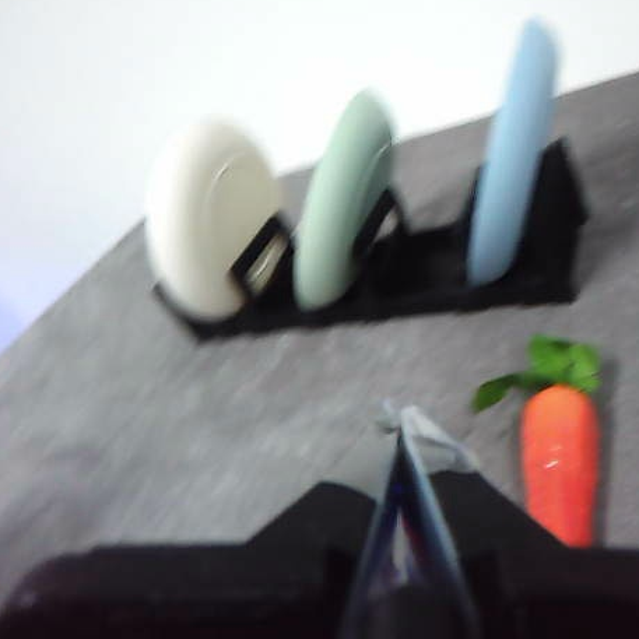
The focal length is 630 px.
How would the gripper need to translate, in its own coordinates, for its tips to touch the carrot located at 561,456?
1) 9 cm to the right, 13 cm down, 17 cm forward 2) 9 cm to the right, 13 cm up, 17 cm forward 3) 9 cm to the left, 13 cm down, 17 cm forward 4) 9 cm to the left, 13 cm up, 17 cm forward
Answer:
1
